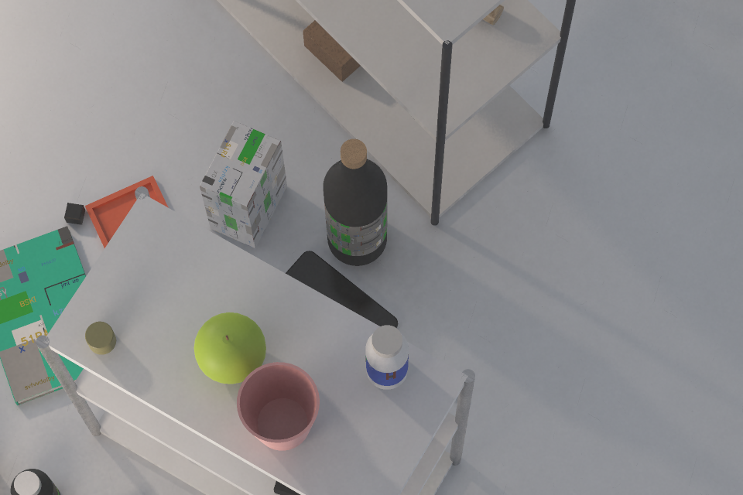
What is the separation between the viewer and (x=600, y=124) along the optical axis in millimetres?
2540

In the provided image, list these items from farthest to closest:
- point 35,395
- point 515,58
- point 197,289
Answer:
point 35,395, point 515,58, point 197,289

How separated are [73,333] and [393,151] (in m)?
0.62

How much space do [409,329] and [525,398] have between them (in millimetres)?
169

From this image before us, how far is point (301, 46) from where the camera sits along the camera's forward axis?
2566 mm

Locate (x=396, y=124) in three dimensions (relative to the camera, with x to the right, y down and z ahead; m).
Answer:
(0.032, -0.158, 2.529)

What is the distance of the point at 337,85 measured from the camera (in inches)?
100.30

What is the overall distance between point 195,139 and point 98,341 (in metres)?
0.58

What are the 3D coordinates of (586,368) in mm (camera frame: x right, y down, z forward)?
(267, 151, 2436)

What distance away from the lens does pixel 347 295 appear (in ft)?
8.07

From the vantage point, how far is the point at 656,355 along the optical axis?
244.0cm

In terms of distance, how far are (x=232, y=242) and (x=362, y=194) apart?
276 millimetres

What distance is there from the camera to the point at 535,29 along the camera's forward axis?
2.28m

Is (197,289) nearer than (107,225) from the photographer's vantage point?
Yes

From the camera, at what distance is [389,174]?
8.246 feet

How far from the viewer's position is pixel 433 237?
249.2 cm

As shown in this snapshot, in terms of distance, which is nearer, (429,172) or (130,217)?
(130,217)
